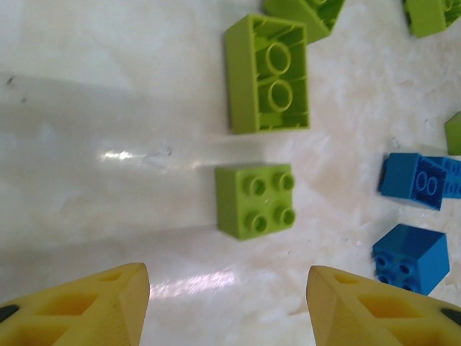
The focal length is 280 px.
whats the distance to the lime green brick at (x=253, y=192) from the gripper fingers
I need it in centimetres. 4.1 centimetres, roughly.
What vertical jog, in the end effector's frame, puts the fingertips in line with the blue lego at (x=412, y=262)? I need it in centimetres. Move the gripper 6.1 centimetres down.
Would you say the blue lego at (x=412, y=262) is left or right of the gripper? That's right.
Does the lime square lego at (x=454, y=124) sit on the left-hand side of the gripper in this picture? no
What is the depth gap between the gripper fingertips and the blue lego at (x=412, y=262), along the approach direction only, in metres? About 0.073 metres along the axis.
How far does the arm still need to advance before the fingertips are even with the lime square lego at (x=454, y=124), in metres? Looks like 0.173 metres.
